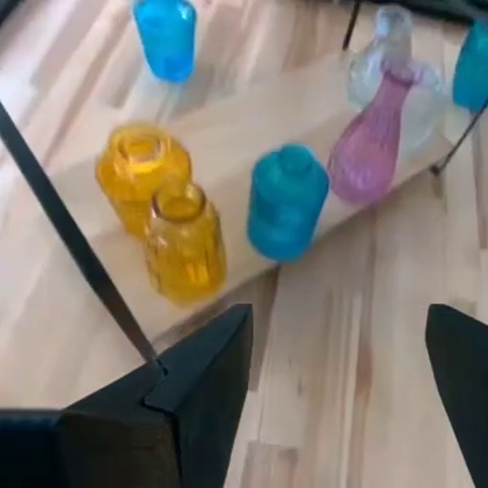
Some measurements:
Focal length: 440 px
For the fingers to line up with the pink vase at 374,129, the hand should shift 5.0 cm right.
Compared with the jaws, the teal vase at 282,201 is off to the left.
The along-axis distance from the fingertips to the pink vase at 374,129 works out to 30.9 cm.
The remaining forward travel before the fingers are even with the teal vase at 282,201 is 23.1 cm.
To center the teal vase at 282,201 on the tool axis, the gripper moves 2.9 cm left and 2.6 cm down.
